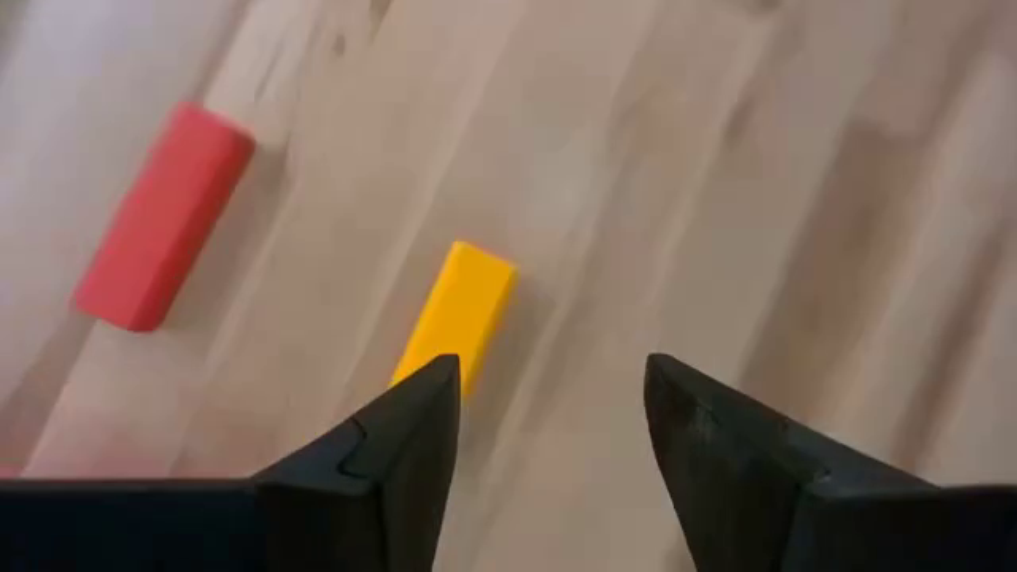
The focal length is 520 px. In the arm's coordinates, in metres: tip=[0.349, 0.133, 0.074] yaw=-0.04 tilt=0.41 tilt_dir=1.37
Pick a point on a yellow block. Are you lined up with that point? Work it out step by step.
Yellow block: pixel (461, 318)
Spot straight below the gripper: (526, 353)
Offset right in the image ≈ -0.023 m
Offset up in the image ≈ 0.013 m
Image right, in the arm's axes = (cos(yaw), sin(yaw)) = (cos(-0.04), sin(-0.04)) = (0.999, -0.040)
Image up, in the arm's axes = (-sin(yaw), cos(yaw)) = (0.040, 0.999)
Move = offset right × image right + offset up × image up = -0.023 × (0.999, -0.040) + 0.013 × (0.040, 0.999) = (-0.022, 0.014) m
New position = tip + move = (0.349, 0.133) + (-0.022, 0.014) = (0.327, 0.147) m
Distance to move = √((-0.022)² + 0.014²) = 0.026 m
Lined up (within 0.02 m)? 0.026 ≥ 0.02, so no
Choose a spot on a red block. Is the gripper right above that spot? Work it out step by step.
Red block: pixel (162, 215)
Spot straight below the gripper: (526, 353)
Offset right in the image ≈ -0.119 m
Offset up in the image ≈ 0.047 m
Image right, in the arm's axes = (cos(yaw), sin(yaw)) = (cos(-0.04), sin(-0.04)) = (0.999, -0.040)
Image up, in the arm's axes = (-sin(yaw), cos(yaw)) = (0.040, 0.999)
Move = offset right × image right + offset up × image up = -0.119 × (0.999, -0.040) + 0.047 × (0.040, 0.999) = (-0.117, 0.052) m
New position = tip + move = (0.349, 0.133) + (-0.117, 0.052) = (0.232, 0.185) m
Distance to move = √((-0.117)² + 0.052²) = 0.128 m
Lined up (within 0.02 m)? 0.128 ≥ 0.02, so no
